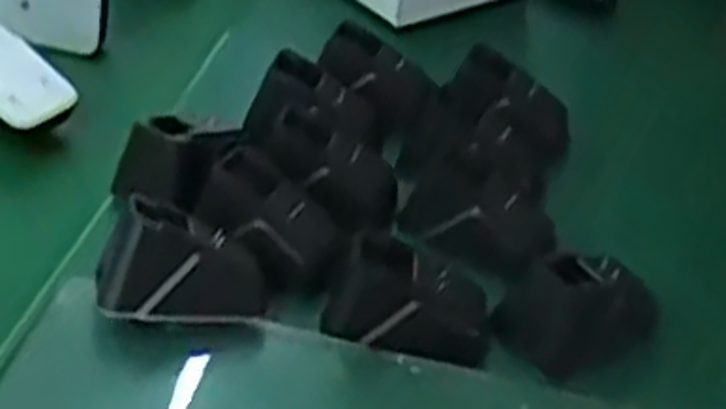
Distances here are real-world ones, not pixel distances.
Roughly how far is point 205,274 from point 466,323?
0.362 feet

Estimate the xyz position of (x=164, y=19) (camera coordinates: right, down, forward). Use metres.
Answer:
(-0.130, -0.121, 0.749)

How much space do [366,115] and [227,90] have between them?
16.9 centimetres

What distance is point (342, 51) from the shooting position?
2.012 ft

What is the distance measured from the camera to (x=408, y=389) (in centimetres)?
46.8

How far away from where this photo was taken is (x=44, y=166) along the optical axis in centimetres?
57.6

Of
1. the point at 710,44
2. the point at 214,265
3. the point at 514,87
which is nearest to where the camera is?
the point at 214,265

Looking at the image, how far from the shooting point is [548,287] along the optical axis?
49.1 cm

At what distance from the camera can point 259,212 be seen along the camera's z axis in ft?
1.63

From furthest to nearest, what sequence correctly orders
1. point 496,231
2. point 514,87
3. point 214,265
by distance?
1. point 514,87
2. point 496,231
3. point 214,265

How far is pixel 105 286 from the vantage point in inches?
18.06

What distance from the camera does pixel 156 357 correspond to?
462 millimetres

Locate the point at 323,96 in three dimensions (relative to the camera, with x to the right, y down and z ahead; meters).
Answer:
(-0.020, -0.055, 0.579)

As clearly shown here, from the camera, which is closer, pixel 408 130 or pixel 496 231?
pixel 496 231

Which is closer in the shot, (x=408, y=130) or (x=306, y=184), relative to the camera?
(x=306, y=184)

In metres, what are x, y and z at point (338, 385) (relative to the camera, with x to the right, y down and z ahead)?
(-0.010, 0.074, 0.469)

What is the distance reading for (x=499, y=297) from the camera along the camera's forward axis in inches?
19.98

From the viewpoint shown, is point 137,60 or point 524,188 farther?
point 137,60

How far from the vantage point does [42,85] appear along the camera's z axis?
576 millimetres

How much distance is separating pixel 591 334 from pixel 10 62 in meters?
0.32

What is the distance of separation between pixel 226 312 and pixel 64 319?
0.07m

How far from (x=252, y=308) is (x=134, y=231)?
0.06 metres

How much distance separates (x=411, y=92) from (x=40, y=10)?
0.22m
